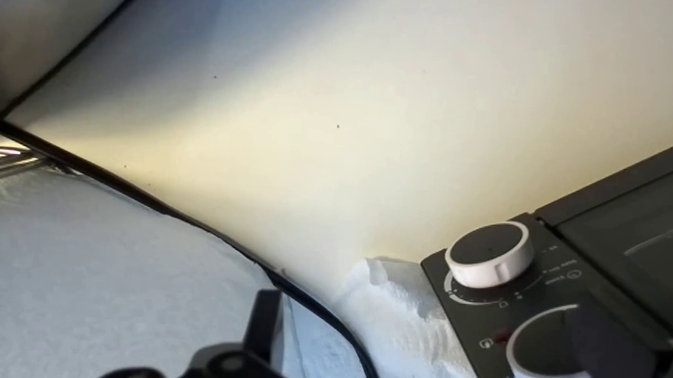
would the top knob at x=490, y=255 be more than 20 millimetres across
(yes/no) yes
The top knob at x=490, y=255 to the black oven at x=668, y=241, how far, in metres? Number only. 0.081
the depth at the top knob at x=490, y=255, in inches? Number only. 10.1
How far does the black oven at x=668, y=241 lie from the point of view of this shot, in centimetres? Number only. 25.1
